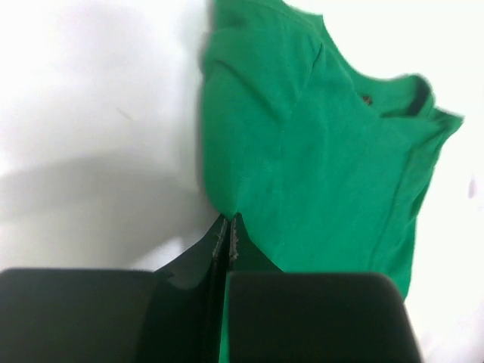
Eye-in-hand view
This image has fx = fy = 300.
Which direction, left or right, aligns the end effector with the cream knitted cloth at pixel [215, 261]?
not in the image
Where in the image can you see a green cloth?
[325, 151]
